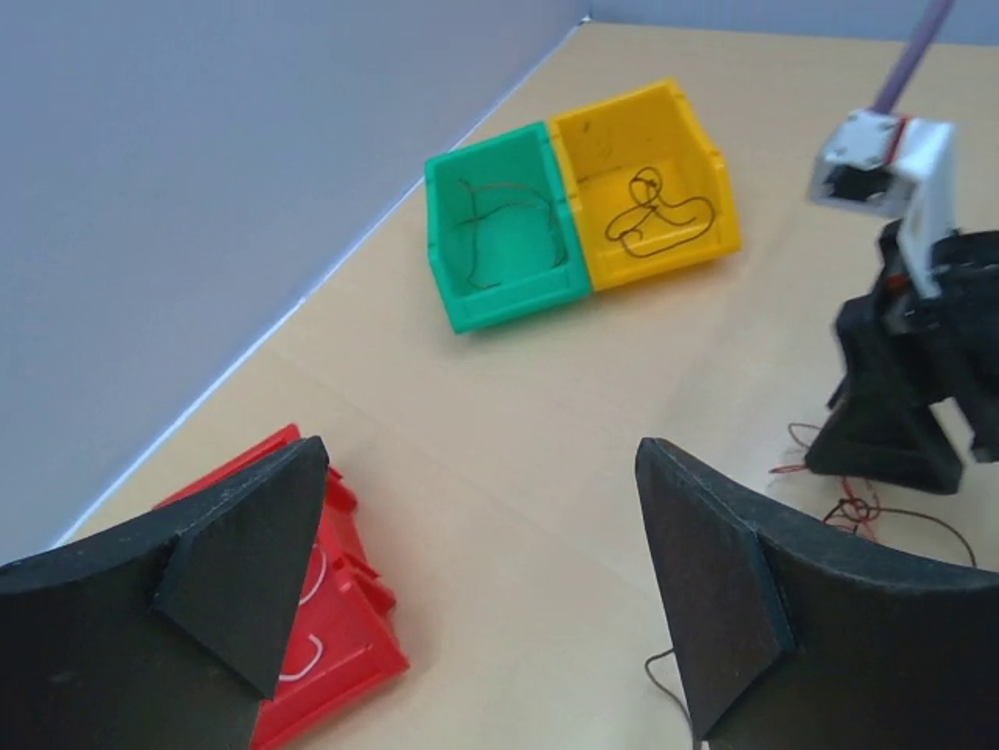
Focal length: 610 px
[request] If the gripper picked up the yellow bin seen at x=643, y=172, would it bring it closer to the camera or farther from the camera to place it at the red plastic bin seen at x=341, y=655?
[reply] closer
[request] Hey, can you tell me if the yellow bin seen at x=643, y=172 is narrower than 20 centimetres? (Y/N)
[reply] Y
[request] Tell me whether the yellow bin seen at x=643, y=172 needs to go down or up in the image to reach the red plastic bin seen at x=341, y=655.
[reply] down
[request] To reach the red plastic bin seen at x=341, y=655, does the yellow bin seen at x=643, y=172 need to go left or right, judging by the image?
[reply] left
